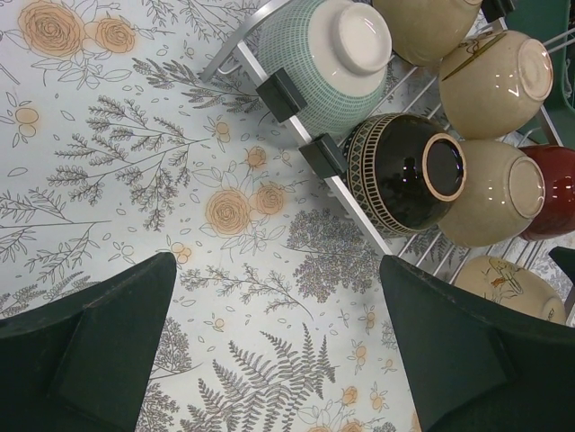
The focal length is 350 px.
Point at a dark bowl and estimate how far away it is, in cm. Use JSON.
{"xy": [406, 175], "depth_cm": 26.3}
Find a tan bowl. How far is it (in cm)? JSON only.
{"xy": [490, 278], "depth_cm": 34.3}
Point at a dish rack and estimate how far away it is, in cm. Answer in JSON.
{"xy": [276, 89], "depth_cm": 23.4}
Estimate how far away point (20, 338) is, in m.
0.062
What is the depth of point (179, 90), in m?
0.285
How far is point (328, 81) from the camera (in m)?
0.247
